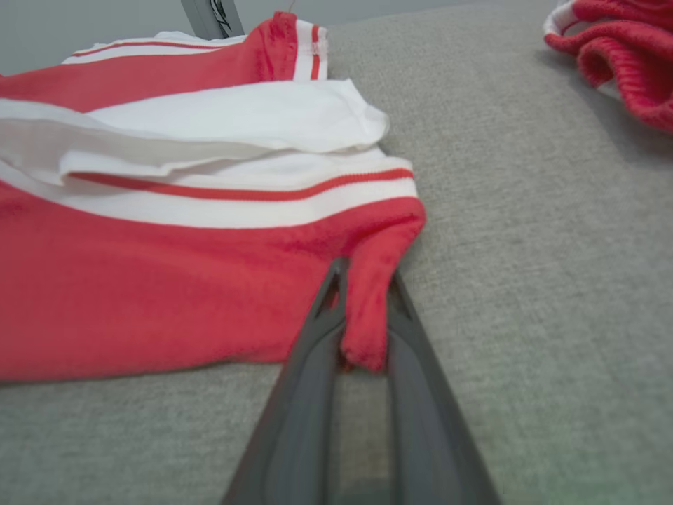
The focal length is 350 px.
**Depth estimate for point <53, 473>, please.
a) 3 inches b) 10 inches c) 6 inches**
a

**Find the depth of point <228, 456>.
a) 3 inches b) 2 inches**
a

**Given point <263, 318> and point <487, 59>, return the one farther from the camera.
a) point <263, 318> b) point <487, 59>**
b

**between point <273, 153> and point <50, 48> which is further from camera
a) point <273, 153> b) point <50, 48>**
b

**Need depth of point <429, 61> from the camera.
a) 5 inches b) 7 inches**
b

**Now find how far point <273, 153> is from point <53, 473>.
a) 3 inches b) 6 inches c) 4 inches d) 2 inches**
c

